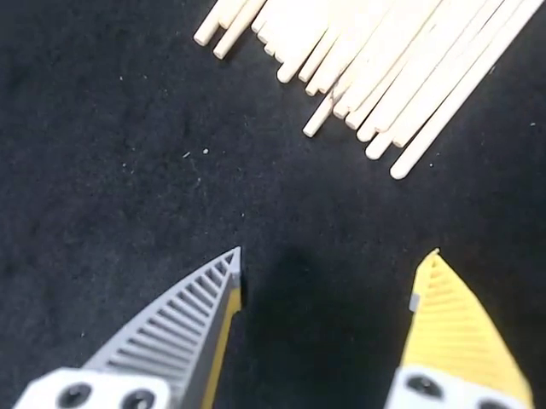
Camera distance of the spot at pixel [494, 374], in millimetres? 81
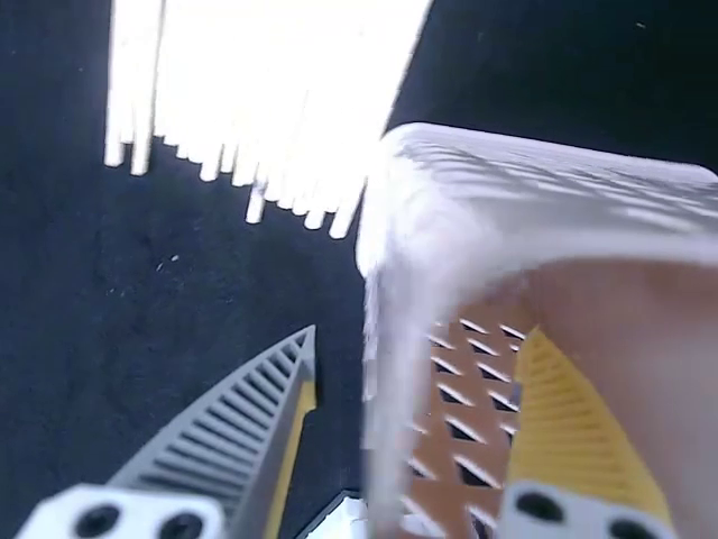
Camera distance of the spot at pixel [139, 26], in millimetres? 190
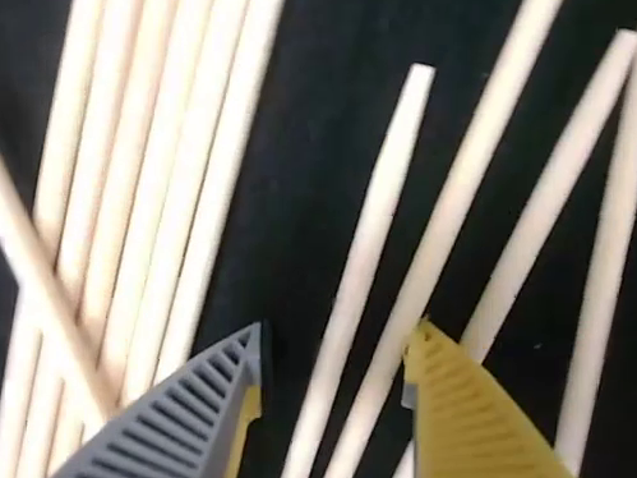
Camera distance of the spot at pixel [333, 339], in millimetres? 139
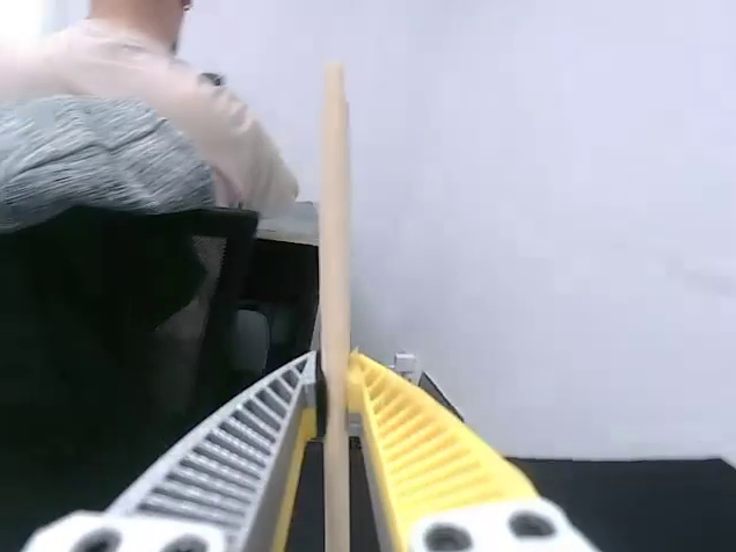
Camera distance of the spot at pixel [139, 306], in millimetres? 645
